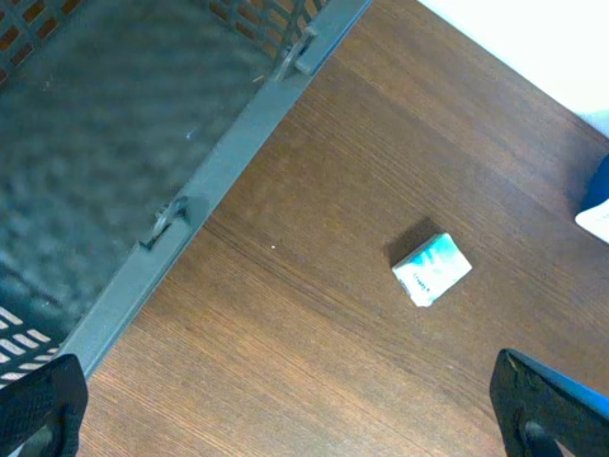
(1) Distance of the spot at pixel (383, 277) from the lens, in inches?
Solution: I'd say 19.0 in.
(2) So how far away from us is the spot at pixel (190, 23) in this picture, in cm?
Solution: It's roughly 45.4 cm from the lens.
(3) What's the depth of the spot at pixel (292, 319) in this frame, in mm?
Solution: 453 mm, roughly.
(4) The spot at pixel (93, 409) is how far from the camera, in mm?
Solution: It's about 399 mm away.
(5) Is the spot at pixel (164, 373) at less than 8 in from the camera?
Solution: no
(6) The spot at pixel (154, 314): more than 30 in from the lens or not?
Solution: no
